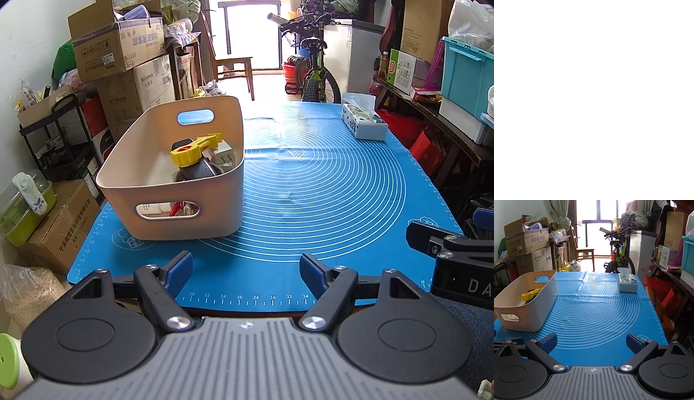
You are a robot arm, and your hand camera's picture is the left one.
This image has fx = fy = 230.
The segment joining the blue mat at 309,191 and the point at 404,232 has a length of eighteen centimetres.
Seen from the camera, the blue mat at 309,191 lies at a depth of thirty-nine centimetres.
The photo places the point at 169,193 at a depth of twenty-five centimetres.
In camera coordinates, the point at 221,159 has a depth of forty centimetres.
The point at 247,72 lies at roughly one hundred eighty-nine centimetres from the camera.
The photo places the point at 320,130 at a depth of fifty-six centimetres.
